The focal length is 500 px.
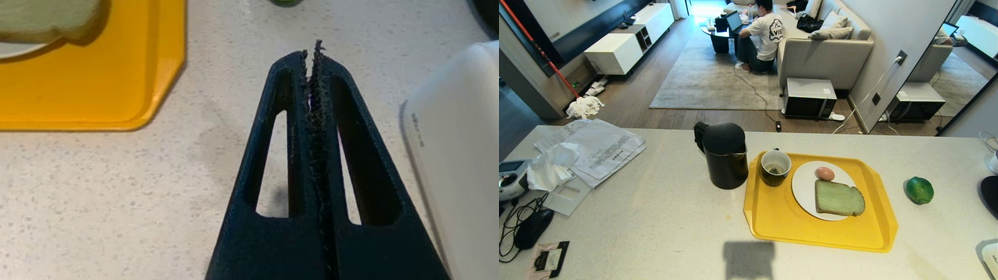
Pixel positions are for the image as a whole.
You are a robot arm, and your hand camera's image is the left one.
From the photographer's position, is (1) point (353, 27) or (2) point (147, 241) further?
(1) point (353, 27)

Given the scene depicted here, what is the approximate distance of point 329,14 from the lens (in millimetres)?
552

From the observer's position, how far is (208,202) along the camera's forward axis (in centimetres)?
46.2

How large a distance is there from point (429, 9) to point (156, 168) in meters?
0.369

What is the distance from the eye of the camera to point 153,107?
46.6 cm

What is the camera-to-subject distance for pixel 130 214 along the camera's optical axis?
44.9 cm

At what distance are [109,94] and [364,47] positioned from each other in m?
0.278

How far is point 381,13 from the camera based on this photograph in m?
0.565

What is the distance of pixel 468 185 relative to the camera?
0.406 metres

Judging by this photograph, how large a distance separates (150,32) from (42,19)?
103 mm

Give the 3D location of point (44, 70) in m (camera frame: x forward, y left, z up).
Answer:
(0.481, 0.200, 0.068)

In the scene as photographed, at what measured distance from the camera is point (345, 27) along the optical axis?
549 mm

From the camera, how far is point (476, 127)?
1.260ft

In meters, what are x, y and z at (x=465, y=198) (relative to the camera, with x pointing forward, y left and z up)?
(0.413, -0.179, -0.048)

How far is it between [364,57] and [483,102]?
188mm

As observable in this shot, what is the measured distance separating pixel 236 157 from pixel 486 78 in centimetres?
23.0

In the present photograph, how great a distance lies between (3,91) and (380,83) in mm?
379

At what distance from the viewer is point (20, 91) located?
0.471 m

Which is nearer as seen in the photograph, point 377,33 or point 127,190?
point 127,190

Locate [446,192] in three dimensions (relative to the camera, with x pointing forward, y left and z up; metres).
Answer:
(0.438, -0.173, -0.045)
